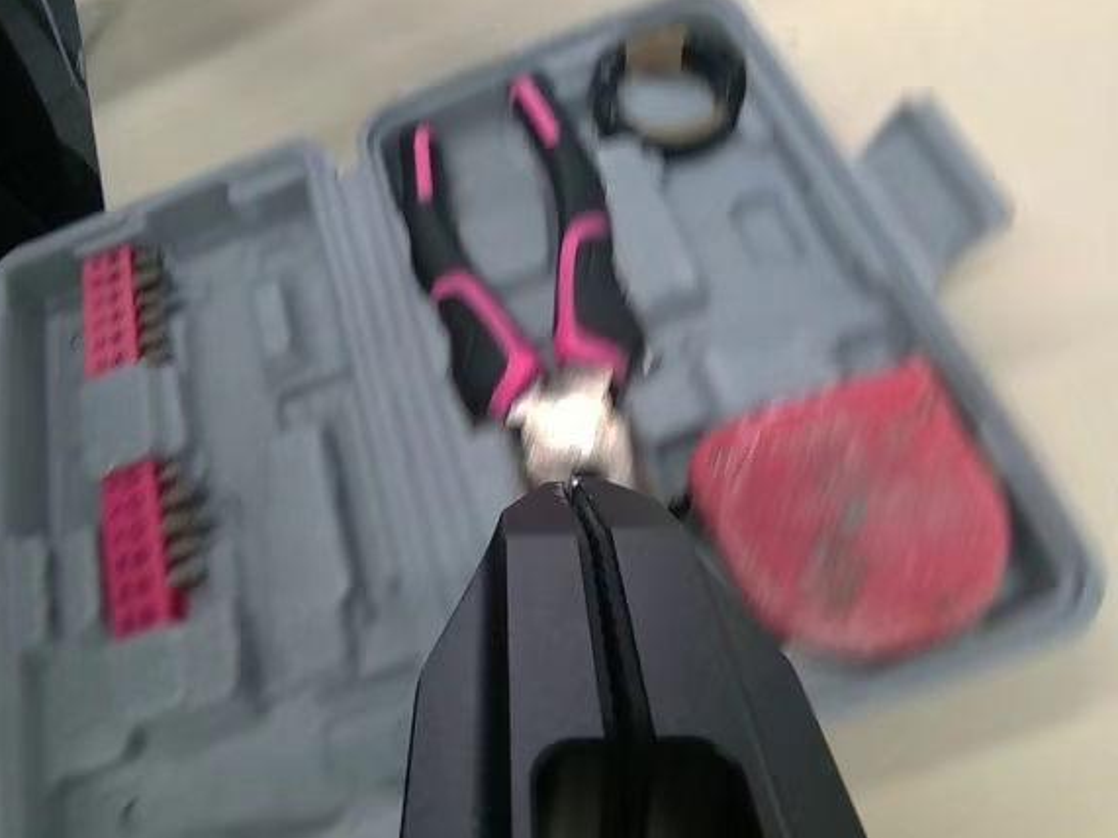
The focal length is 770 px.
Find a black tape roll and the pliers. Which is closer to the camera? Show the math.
Black tape roll: pixel (672, 49), depth ≈ 23.0 cm
Pliers: pixel (566, 419), depth ≈ 18.5 cm
Compare the depths: 18.5 < 23.0
Closer to the camera: pliers
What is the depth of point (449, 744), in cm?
6.0
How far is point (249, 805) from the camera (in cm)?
17.3
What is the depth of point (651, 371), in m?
0.198
